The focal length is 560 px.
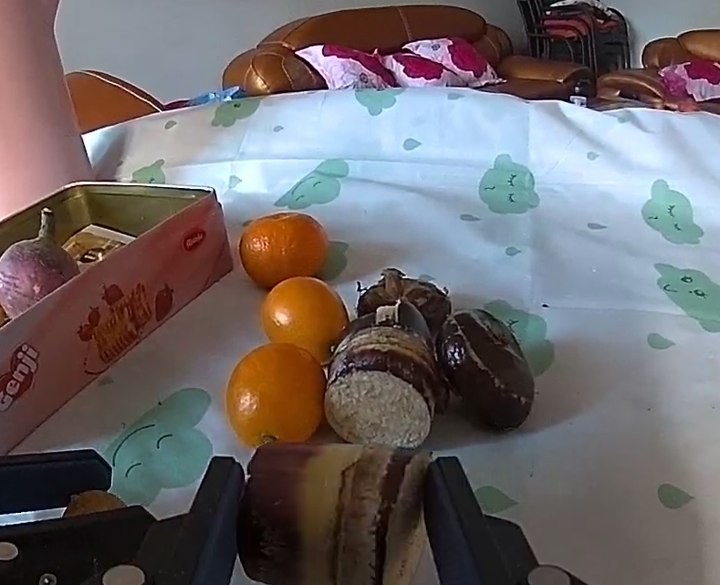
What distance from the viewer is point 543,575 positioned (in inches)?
2.99

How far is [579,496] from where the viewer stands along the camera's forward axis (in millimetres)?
162

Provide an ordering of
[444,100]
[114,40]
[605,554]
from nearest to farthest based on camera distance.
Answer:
[605,554] < [444,100] < [114,40]

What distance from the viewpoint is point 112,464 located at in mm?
189

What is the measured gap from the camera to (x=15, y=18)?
34.8cm

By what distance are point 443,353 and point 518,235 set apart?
16.5 centimetres

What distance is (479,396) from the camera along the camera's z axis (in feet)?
0.598

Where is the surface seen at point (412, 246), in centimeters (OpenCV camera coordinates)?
(3.1, -2.7, 33.0)

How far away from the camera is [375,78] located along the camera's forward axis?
96.42 inches

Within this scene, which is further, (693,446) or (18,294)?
(18,294)

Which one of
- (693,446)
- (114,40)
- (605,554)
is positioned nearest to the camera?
(605,554)

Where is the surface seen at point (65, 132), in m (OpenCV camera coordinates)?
(-0.251, -0.141, 0.421)

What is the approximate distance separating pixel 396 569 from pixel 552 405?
0.393ft

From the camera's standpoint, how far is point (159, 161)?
1.604 feet

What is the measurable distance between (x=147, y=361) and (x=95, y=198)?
0.181m

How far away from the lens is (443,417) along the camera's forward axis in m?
0.201

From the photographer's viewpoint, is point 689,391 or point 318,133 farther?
point 318,133

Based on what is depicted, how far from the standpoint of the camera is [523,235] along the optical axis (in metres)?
0.329

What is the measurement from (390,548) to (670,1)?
14.714 feet

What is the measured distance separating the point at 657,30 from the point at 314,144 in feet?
13.717

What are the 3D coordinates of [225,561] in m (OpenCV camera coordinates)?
(-0.025, 0.050, 0.094)

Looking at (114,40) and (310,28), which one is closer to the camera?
(114,40)

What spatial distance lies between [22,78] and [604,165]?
0.457m
